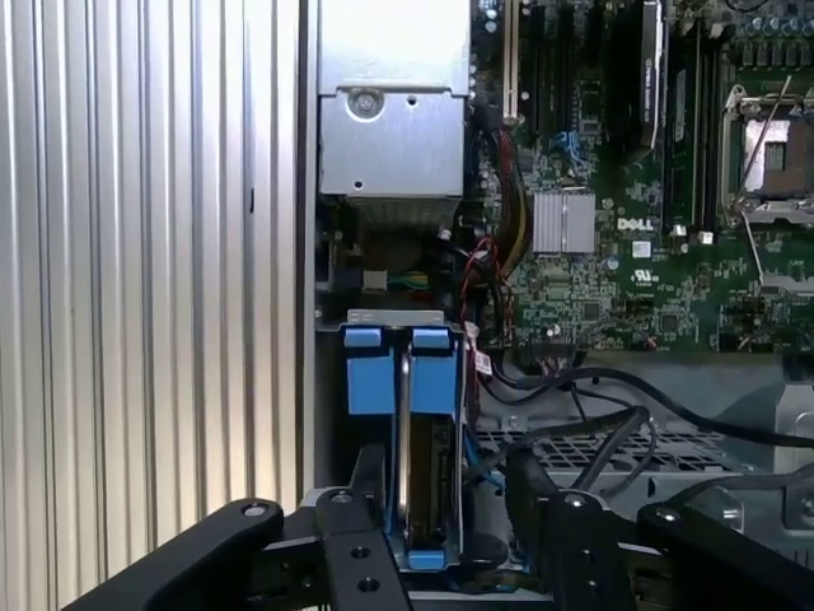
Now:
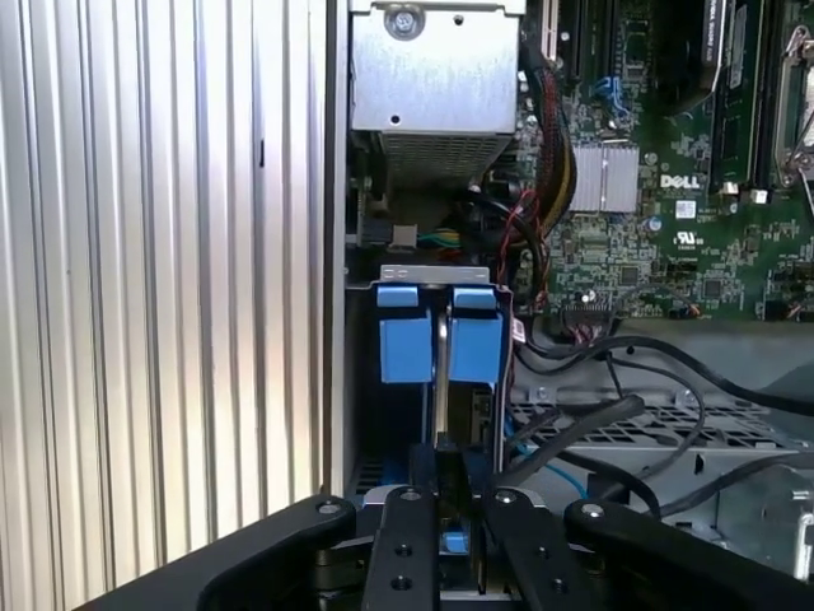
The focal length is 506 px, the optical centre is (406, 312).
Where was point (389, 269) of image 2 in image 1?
[355, 313]
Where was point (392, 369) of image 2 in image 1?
[358, 402]
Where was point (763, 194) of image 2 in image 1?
[709, 235]
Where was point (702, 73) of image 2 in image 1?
[642, 132]
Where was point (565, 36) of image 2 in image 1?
[525, 95]
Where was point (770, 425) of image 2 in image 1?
[723, 450]
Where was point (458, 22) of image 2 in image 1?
[411, 102]
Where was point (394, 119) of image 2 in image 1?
[357, 184]
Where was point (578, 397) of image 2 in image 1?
[548, 425]
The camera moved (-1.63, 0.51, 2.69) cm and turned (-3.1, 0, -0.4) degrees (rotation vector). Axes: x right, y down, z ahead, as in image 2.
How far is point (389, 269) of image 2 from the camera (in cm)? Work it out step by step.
Same point in image 1: (355, 313)
Lens distortion: small
With the camera's turn undone = (355, 313) rotated by (3.1, 0, 0.4) degrees = (355, 285)
Disparity in x = 355 - 389 = -34 px
Pixels from centre = 355 - 406 = -51 px
Depth = (focal length × move right - pixels from centre × move ahead) / disparity = (506 × (-1.63) - (-51) × 2.69) / (-34) = (-824.78 - (-137.19)) / (-34) = -687.59 / (-34) = 20.2 cm
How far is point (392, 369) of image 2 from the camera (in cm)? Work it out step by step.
Same point in image 1: (358, 402)
Lens distortion: small
With the camera's turn undone = (358, 402) rotated by (3.1, 0, 0.4) degrees = (358, 374)
Disparity in x = 358 - 392 = -34 px
Pixels from centre = 358 - 406 = -48 px
Depth = (focal length × move right - pixels from centre × move ahead) / disparity = (506 × (-1.63) - (-48) × 2.69) / (-34) = (-824.78 - (-129.12)) / (-34) = -695.66 / (-34) = 20.5 cm
